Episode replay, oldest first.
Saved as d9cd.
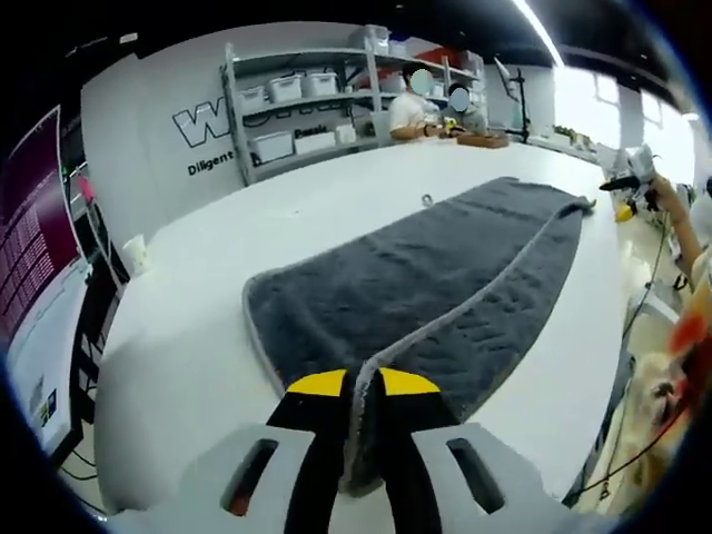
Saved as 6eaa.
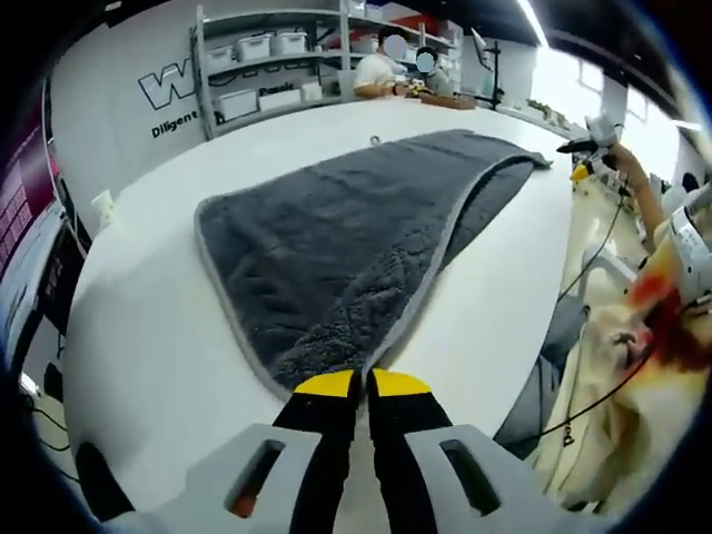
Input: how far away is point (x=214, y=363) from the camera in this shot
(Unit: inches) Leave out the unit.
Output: 5.2
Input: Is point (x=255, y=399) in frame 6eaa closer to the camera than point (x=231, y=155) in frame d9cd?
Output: yes
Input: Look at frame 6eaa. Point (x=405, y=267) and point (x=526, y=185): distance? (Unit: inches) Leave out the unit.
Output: 12.8
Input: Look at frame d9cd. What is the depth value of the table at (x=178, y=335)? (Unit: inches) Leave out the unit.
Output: 9.0
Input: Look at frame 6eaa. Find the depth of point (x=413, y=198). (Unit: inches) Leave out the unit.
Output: 10.1
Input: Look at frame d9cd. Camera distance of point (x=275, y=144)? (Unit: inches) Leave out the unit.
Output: 78.8
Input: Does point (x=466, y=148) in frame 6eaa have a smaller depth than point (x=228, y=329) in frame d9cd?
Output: no
